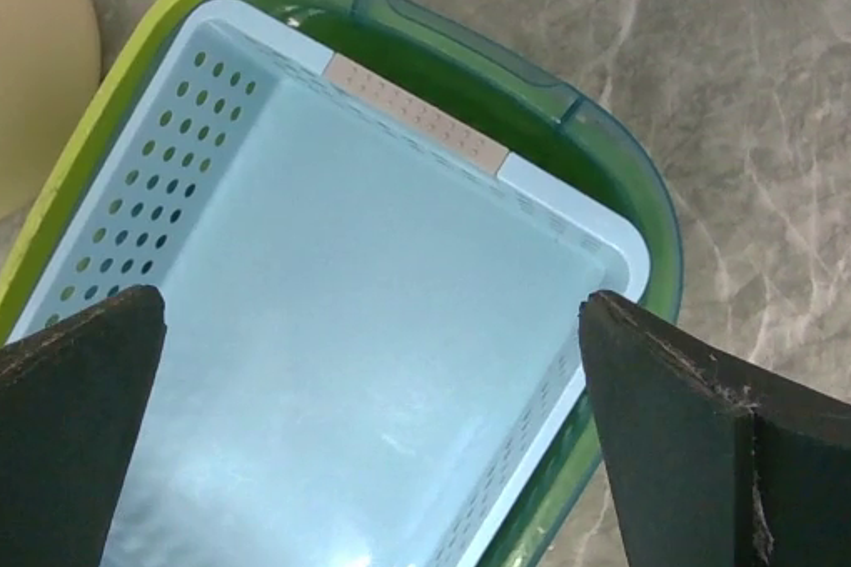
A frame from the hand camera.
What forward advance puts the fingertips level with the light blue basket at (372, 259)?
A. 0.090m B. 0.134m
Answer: B. 0.134m
